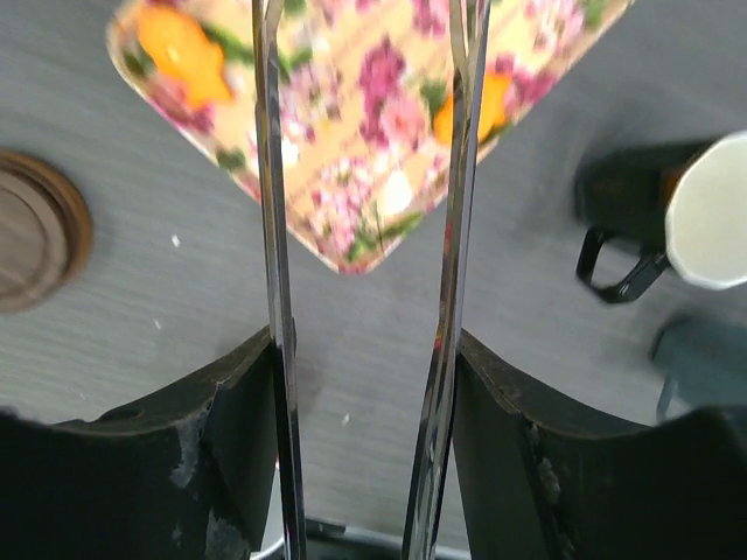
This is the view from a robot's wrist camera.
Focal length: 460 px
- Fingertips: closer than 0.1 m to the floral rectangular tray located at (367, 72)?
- No.
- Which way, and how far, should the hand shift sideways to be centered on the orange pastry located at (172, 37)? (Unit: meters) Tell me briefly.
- Roughly 0.115 m left for the orange pastry located at (172, 37).
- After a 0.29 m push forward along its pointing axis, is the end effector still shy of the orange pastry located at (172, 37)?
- No.
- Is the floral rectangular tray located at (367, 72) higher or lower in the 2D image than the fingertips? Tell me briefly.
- The floral rectangular tray located at (367, 72) is higher in the 2D image.
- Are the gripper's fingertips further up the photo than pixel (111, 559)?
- Yes.
